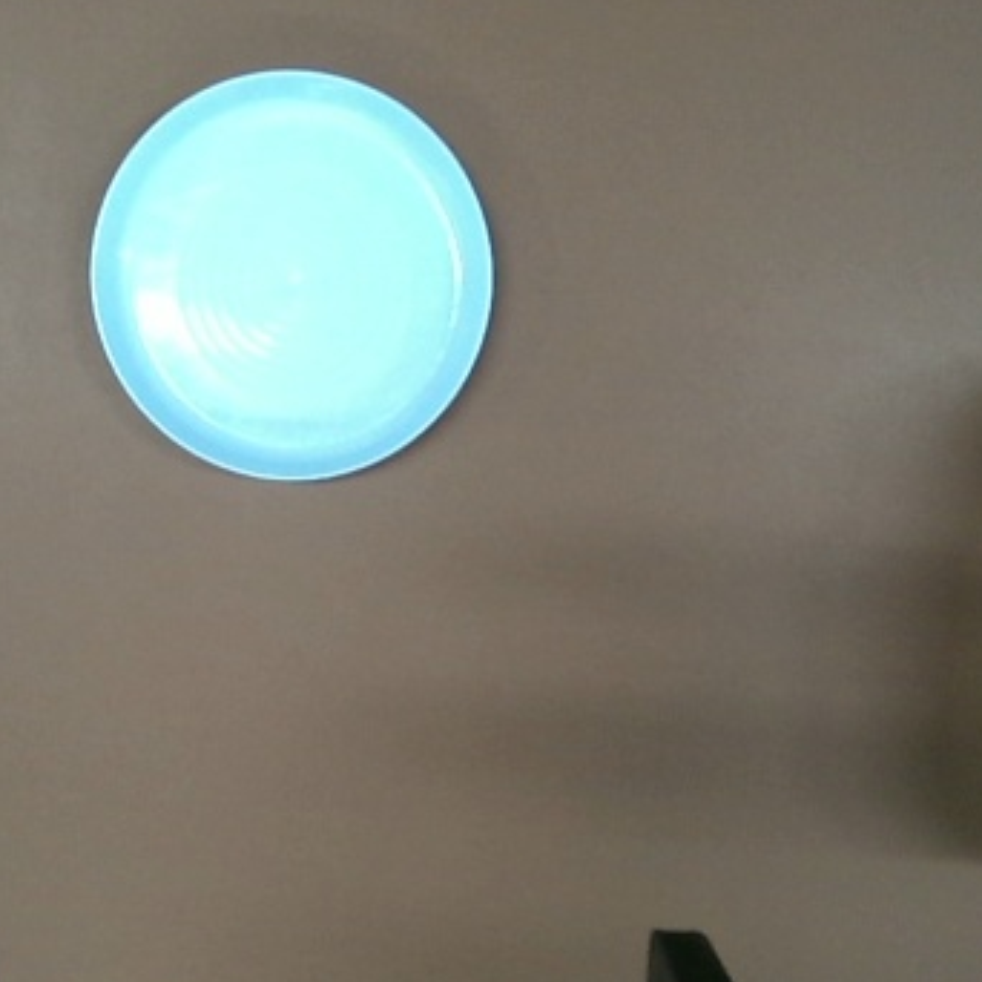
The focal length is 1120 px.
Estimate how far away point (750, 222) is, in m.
0.533
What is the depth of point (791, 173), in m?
0.530
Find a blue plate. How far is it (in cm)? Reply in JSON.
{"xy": [294, 259], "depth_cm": 52.6}
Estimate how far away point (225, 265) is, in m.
0.525
